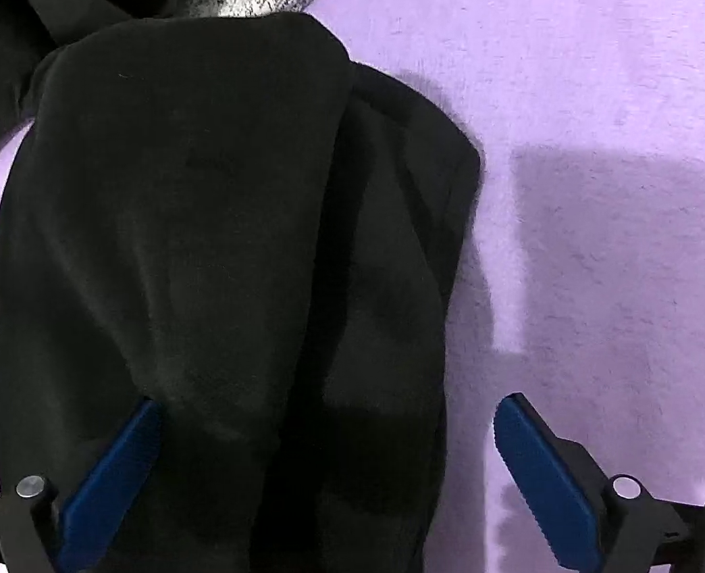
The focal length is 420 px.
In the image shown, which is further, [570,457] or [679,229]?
[679,229]

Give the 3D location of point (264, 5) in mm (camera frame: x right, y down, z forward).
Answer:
(-50, -168, 205)

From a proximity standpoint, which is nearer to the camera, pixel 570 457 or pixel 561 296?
pixel 570 457

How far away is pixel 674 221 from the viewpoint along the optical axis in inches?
4.98

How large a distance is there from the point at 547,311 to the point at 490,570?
111 mm

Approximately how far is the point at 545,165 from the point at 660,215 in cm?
5.2

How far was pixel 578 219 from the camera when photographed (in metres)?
0.141

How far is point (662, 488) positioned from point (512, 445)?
0.088 m

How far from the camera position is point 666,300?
4.92 inches

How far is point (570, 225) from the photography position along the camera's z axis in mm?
142

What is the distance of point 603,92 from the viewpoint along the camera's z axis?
137mm

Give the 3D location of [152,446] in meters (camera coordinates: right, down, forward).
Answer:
(-0.052, 0.042, 0.095)

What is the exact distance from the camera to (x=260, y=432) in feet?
0.337

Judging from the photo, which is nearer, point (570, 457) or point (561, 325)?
point (570, 457)

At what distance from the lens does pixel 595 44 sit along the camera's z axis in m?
0.139

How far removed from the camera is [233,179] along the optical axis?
0.370 ft

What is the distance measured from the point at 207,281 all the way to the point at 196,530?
2.73 inches

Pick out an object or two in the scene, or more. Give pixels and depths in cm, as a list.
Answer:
- blanket [640,103]: 13.2 cm
